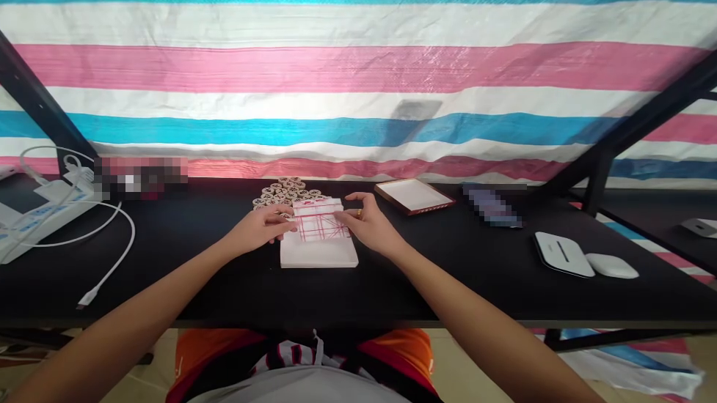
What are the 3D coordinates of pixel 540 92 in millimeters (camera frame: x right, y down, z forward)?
(290, -241, 477)

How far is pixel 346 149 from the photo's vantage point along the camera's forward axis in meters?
0.484

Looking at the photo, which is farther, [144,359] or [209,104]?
[144,359]

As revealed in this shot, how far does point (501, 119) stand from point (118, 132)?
735 mm

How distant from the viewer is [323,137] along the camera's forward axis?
0.454 metres

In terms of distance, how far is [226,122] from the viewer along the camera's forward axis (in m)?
0.365

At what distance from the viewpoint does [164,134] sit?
0.372 metres

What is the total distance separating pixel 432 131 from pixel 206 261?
503 millimetres

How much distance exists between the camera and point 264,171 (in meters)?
0.519

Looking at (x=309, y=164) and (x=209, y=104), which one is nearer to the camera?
(x=209, y=104)

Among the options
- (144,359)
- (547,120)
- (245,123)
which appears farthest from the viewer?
(144,359)

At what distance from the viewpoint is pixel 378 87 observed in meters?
0.374

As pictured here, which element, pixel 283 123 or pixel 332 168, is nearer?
pixel 283 123

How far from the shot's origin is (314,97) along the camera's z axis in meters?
0.363

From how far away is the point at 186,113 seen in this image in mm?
334

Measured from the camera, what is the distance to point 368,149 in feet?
1.626

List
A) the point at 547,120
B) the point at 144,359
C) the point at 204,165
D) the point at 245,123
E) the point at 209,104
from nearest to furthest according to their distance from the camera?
the point at 209,104 → the point at 245,123 → the point at 204,165 → the point at 547,120 → the point at 144,359

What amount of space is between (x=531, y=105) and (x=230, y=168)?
0.595m

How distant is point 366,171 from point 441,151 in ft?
0.519

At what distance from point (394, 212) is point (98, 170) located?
62.3cm

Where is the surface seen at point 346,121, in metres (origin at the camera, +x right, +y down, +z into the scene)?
(-0.023, -0.192, 0.427)

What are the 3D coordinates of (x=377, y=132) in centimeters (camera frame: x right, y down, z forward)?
(3.2, -17.0, 45.7)

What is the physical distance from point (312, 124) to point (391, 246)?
0.302 meters
